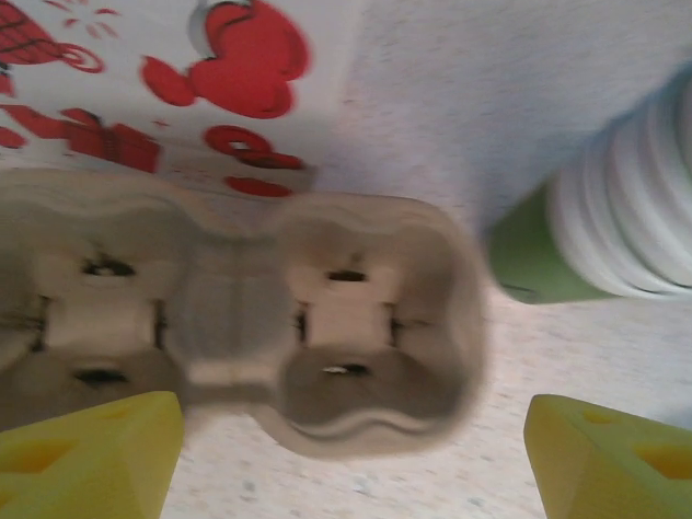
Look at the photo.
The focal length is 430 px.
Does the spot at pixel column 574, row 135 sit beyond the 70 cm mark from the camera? no
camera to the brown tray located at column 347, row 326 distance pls 20.8 cm
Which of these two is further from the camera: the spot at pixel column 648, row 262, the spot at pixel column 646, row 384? the spot at pixel column 646, row 384
